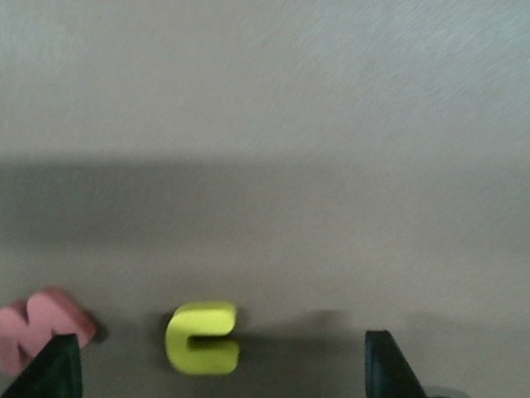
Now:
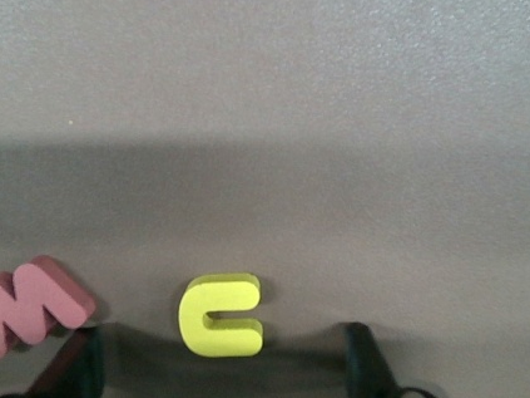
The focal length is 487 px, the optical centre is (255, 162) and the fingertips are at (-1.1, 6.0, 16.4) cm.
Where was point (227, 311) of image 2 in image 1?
[207, 335]
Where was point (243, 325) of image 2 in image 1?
[222, 347]
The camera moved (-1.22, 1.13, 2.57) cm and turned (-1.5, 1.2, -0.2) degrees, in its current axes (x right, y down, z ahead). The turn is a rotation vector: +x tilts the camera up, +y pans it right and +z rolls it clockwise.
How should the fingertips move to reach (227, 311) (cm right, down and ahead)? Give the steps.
Match in image 1: (207, 335)
Lens distortion: small
Without the rotation = (207, 335) rotated by (1.5, -1.2, 0.2) degrees = (197, 321)
Disparity in x = 197 - 227 = -30 px
Pixels from centre = 197 - 255 = -58 px
Depth = (focal length * move right - pixels from centre * move ahead) / disparity = (487 * (-1.22) - (-58) * 2.57) / (-30) = (-594.14 - (-149.06)) / (-30) = -445.08 / (-30) = 14.8 cm
Right of the camera = (x - centre x) * depth / focal length = (227 - 255) * 14.8 / 487 = -0.9 cm
Down from the camera = (y - centre y) * depth / focal length = (311 - 162) * 14.8 / 487 = 4.5 cm
Offset = (right, down, depth) - fingertips = (-0.9, 4.5, 14.8) - (-1.1, 6.0, 16.4) = (0.2, -1.5, -1.6) cm
Would the fingertips close on that exact spot? maybe
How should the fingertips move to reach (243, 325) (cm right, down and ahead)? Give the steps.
Match in image 1: (222, 347)
Lens distortion: small
Without the rotation = (222, 347) rotated by (1.5, -1.2, 0.2) degrees = (211, 333)
Disparity in x = 211 - 243 = -32 px
Pixels from centre = 211 - 255 = -44 px
Depth = (focal length * move right - pixels from centre * move ahead) / disparity = (487 * (-1.22) - (-44) * 2.57) / (-32) = (-594.14 - (-113.08)) / (-32) = -481.06 / (-32) = 15.0 cm
Right of the camera = (x - centre x) * depth / focal length = (243 - 255) * 15.0 / 487 = -0.4 cm
Down from the camera = (y - centre y) * depth / focal length = (325 - 162) * 15.0 / 487 = 5.0 cm
Offset = (right, down, depth) - fingertips = (-0.4, 5.0, 15.0) - (-1.1, 6.0, 16.4) = (0.7, -1.0, -1.4) cm
Would the fingertips close on that exact spot? maybe
